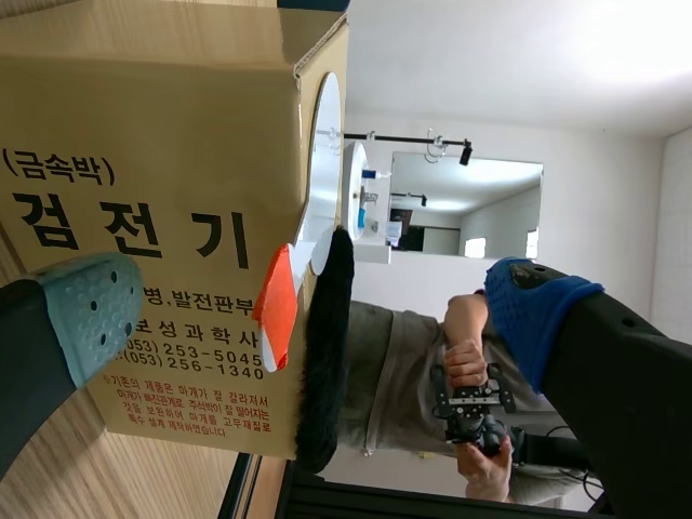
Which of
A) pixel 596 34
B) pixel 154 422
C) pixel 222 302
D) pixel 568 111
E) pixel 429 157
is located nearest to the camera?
pixel 222 302

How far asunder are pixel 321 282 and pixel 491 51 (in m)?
1.86

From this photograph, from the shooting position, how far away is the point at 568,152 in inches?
95.00

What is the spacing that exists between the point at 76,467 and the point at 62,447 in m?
0.02

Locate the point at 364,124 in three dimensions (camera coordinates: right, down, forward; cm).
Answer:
(7.5, -79.2, 253.7)

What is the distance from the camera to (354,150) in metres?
2.23

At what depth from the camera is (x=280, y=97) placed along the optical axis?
101 mm

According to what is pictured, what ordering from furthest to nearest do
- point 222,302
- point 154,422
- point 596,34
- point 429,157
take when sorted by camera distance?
point 429,157 > point 596,34 > point 154,422 > point 222,302

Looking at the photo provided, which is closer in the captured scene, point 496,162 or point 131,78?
point 131,78

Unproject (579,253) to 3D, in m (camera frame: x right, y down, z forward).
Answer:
(1.297, -0.019, 2.406)

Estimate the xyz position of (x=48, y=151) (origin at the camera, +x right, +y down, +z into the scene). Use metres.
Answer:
(-0.086, -0.030, 0.117)

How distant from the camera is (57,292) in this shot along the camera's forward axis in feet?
0.26

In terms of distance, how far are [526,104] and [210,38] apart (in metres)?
2.35

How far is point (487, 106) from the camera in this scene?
7.321ft

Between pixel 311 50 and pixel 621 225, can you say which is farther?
pixel 621 225

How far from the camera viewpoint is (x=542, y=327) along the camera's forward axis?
8.7 cm

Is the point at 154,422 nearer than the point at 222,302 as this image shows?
No

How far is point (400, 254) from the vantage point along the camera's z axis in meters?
2.55

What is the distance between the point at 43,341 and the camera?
7.6 cm

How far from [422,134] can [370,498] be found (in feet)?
7.06

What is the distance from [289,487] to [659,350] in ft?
2.54

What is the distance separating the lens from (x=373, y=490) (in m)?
0.76

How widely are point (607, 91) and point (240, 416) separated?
7.475 ft
